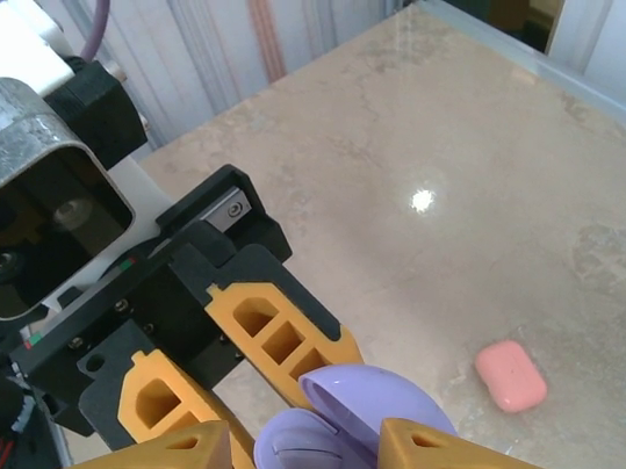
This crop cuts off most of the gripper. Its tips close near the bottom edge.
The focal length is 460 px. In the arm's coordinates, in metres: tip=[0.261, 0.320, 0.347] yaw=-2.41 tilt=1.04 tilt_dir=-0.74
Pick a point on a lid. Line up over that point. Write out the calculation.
Lid: at (355, 395)
Where the gripper would land: (322, 463)
Offset right in the image ≈ 0.009 m
Offset up in the image ≈ 0.012 m
Image right, in the arm's axes = (cos(yaw), sin(yaw)) = (cos(-2.41), sin(-2.41)) = (-0.744, -0.668)
Image up, in the arm's axes = (-sin(yaw), cos(yaw)) = (0.668, -0.744)
Move = offset right · image right + offset up · image up = 0.009 · (-0.744, -0.668) + 0.012 · (0.668, -0.744) = (0.001, -0.015) m
New position = tip + move = (0.261, 0.320) + (0.001, -0.015) = (0.262, 0.305) m
Distance to move = √(0.001² + (-0.015)²) = 0.015 m
Lined up before moving (within 0.02 m)? 0.015 < 0.02, so yes
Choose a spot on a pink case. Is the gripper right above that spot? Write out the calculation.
Pink case: at (516, 383)
Where the gripper would land: (322, 463)
Offset right in the image ≈ 0.128 m
Offset up in the image ≈ 0.112 m
Image right, in the arm's axes = (cos(yaw), sin(yaw)) = (cos(-2.41), sin(-2.41)) = (-0.744, -0.668)
Image up, in the arm's axes = (-sin(yaw), cos(yaw)) = (0.668, -0.744)
Move = offset right · image right + offset up · image up = 0.128 · (-0.744, -0.668) + 0.112 · (0.668, -0.744) = (-0.020, -0.169) m
New position = tip + move = (0.261, 0.320) + (-0.020, -0.169) = (0.241, 0.151) m
Distance to move = √((-0.020)² + (-0.169)²) = 0.170 m
Lined up (within 0.02 m)? 0.170 ≥ 0.02, so no
